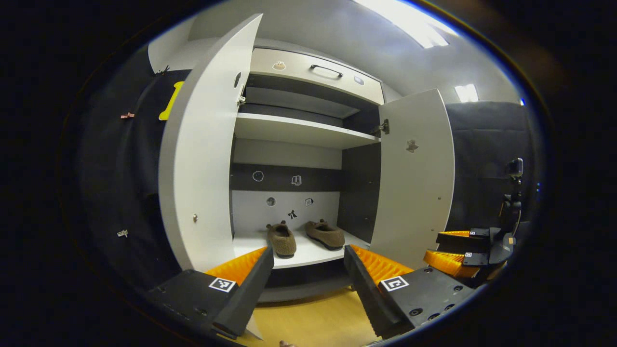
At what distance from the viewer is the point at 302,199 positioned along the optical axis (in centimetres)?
67.1

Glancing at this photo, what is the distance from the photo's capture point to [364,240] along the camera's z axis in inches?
21.05

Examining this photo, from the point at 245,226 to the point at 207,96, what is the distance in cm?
60.6

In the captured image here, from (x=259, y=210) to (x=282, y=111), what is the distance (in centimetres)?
50.0

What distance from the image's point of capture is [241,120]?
0.371 m

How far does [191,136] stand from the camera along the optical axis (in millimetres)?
103

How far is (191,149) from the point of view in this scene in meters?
0.108

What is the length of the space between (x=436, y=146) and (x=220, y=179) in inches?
19.74

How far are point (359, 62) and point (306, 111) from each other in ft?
5.586

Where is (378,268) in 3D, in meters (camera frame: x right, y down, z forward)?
(0.054, 0.081, 0.089)

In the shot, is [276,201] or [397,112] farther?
[276,201]

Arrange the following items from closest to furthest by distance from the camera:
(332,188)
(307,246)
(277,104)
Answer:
(307,246) → (277,104) → (332,188)

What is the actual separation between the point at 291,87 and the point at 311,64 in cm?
12.3

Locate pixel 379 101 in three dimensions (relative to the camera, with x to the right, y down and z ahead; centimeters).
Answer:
(28.1, -33.2, 49.8)

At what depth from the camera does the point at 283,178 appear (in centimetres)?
63.8

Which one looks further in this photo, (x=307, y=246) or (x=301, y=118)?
(x=301, y=118)

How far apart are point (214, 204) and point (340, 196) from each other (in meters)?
0.608

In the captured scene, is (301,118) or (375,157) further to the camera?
(301,118)

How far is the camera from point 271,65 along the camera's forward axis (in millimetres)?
357

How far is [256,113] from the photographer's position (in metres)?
0.592

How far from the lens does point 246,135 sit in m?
0.522

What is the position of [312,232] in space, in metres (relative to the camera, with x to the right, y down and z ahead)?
(0.016, 0.247, 0.557)

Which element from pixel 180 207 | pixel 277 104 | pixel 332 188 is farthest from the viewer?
pixel 332 188
